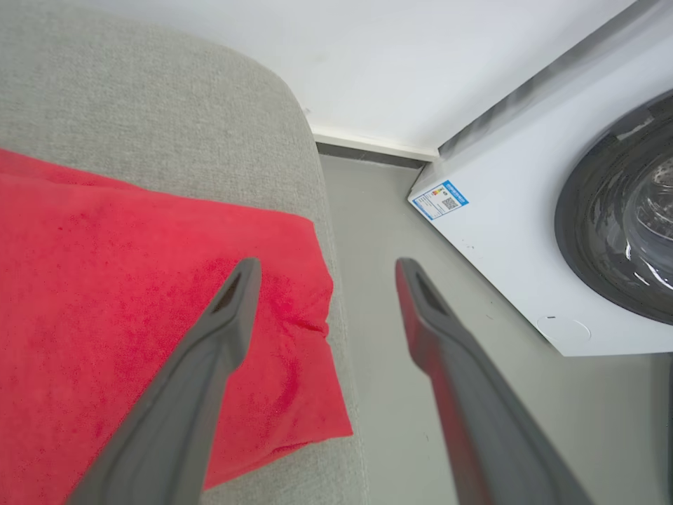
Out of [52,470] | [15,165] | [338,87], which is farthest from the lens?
[338,87]

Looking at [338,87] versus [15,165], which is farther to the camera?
[338,87]

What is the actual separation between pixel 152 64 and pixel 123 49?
0.02 meters

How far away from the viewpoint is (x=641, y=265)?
21.26 inches

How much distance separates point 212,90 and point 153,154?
83mm

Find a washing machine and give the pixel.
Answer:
[578,176]

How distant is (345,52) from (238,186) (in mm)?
334

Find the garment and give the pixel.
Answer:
(53,294)

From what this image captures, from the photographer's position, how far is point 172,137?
22.7 centimetres

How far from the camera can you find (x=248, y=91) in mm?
287

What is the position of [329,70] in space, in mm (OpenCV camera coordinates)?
(-11, -265, 492)

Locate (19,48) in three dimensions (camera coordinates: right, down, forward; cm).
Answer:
(-19.8, -12.8, 19.5)

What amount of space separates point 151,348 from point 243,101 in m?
0.21

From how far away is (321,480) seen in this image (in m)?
0.20

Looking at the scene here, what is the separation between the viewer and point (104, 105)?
21.0cm

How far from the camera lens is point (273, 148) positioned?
0.903 feet

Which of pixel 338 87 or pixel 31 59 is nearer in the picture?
pixel 31 59

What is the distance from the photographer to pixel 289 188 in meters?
0.27

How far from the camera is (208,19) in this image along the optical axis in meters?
0.40
